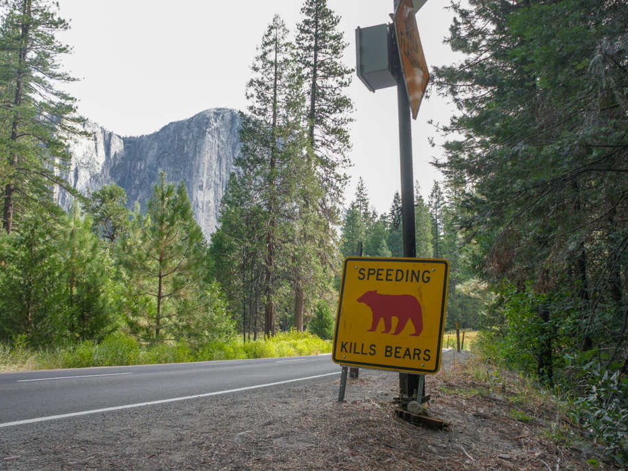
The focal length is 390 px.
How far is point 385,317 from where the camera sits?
3.46 meters

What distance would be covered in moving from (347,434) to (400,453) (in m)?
0.47

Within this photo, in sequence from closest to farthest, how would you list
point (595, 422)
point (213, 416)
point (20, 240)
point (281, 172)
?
1. point (595, 422)
2. point (213, 416)
3. point (20, 240)
4. point (281, 172)

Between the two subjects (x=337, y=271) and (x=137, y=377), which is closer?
(x=137, y=377)

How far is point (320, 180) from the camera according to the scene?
22.3 metres

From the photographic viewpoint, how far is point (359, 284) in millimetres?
3650

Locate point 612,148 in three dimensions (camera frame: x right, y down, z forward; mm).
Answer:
(3038, -884, 4007)

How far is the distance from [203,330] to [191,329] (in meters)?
0.49

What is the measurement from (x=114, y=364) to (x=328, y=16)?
25105mm

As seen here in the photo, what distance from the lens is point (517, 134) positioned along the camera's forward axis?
7.41 m

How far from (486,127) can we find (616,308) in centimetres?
566

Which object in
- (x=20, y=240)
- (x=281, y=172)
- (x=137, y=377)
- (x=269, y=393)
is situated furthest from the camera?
(x=281, y=172)

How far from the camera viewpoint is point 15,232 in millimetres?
12388

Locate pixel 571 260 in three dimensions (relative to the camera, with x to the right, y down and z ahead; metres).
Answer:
(3.28, 0.32, 5.03)

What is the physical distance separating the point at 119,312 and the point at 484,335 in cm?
1339

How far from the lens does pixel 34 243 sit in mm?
10559

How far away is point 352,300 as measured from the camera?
3.64 metres

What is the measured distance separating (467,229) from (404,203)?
514cm

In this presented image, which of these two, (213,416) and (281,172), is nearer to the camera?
(213,416)

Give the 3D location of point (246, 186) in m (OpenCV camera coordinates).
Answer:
(-4.03, -2.89, 23.34)

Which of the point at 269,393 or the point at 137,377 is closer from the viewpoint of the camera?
the point at 269,393

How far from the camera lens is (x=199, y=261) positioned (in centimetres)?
1591

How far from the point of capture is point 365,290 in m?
3.60
